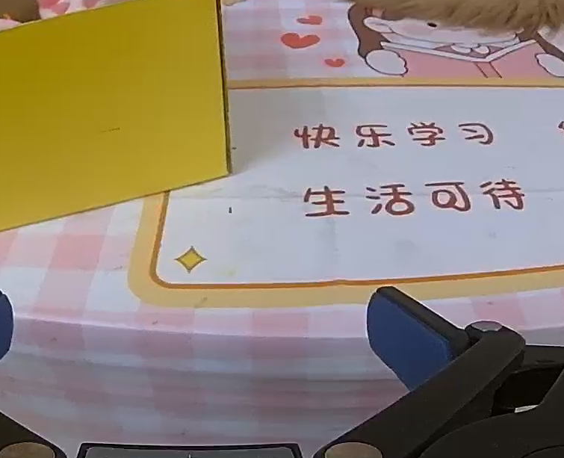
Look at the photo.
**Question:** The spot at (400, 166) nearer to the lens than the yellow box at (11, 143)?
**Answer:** Nope

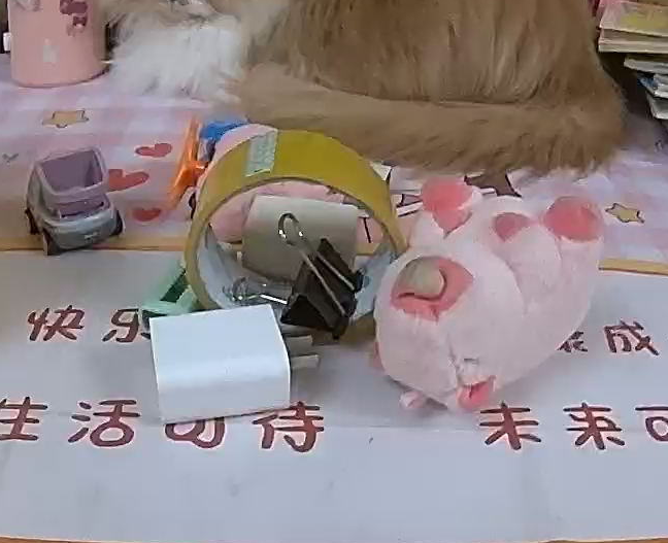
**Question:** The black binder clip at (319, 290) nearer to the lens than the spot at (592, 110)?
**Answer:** Yep

